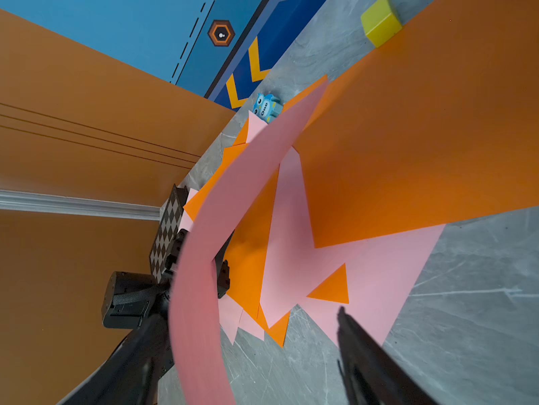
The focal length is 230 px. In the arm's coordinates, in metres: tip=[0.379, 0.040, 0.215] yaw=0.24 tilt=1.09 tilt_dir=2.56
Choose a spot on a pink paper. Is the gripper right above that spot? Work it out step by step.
Pink paper: at (384, 270)
Going straight down, the gripper lands at: (424, 290)
Error right in the picture ≈ -0.034 m
Error up in the picture ≈ 0.016 m
Picture right, in the arm's axes = (cos(yaw), sin(yaw)) = (cos(0.24), sin(0.24)) = (0.971, 0.238)
Picture up, in the arm's axes = (-sin(yaw), cos(yaw)) = (-0.238, 0.971)
Move = error right * picture right + error up * picture up = -0.034 * (0.971, 0.238) + 0.016 * (-0.238, 0.971) = (-0.037, 0.007) m
Goal = tip + move = (0.379, 0.040) + (-0.037, 0.007) = (0.342, 0.047) m
Length of the move = sqrt((-0.037)^2 + 0.007^2) = 0.038 m
Lined up (within 0.02 m)? 0.038 >= 0.02, so no
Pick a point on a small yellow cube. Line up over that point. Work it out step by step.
Small yellow cube: at (379, 20)
Going straight down, the gripper lands at: (424, 290)
Error right in the picture ≈ 0.008 m (measured in the arm's xy plane; from this camera angle, the point appears left of the landing spot)
Error up in the picture ≈ 0.271 m
Picture right, in the arm's axes = (cos(yaw), sin(yaw)) = (cos(0.24), sin(0.24)) = (0.971, 0.238)
Picture up, in the arm's axes = (-sin(yaw), cos(yaw)) = (-0.238, 0.971)
Move = error right * picture right + error up * picture up = 0.008 * (0.971, 0.238) + 0.271 * (-0.238, 0.971) = (-0.057, 0.265) m
Goal = tip + move = (0.379, 0.040) + (-0.057, 0.265) = (0.322, 0.305) m
Length of the move = sqrt((-0.057)^2 + 0.265^2) = 0.271 m
Lined up before the move (within 0.02 m)? 0.271 >= 0.02, so no
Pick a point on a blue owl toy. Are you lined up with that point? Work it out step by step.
Blue owl toy: at (267, 107)
Going straight down, the gripper lands at: (424, 290)
Error right in the picture ≈ -0.196 m
Error up in the picture ≈ 0.281 m
Picture right, in the arm's axes = (cos(yaw), sin(yaw)) = (cos(0.24), sin(0.24)) = (0.971, 0.238)
Picture up, in the arm's axes = (-sin(yaw), cos(yaw)) = (-0.238, 0.971)
Move = error right * picture right + error up * picture up = -0.196 * (0.971, 0.238) + 0.281 * (-0.238, 0.971) = (-0.257, 0.226) m
Goal = tip + move = (0.379, 0.040) + (-0.257, 0.226) = (0.122, 0.266) m
Length of the move = sqrt((-0.257)^2 + 0.226^2) = 0.342 m
Lined up (within 0.02 m)? 0.342 >= 0.02, so no
